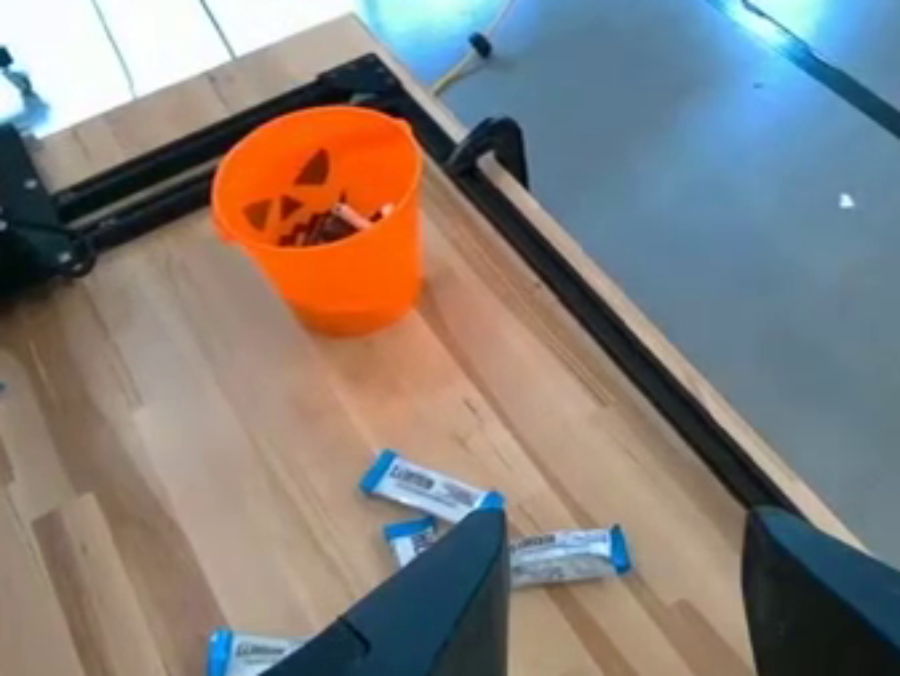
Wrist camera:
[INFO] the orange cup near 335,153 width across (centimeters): 13.9
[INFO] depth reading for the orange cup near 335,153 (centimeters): 67.2
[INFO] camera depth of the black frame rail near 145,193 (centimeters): 76.8
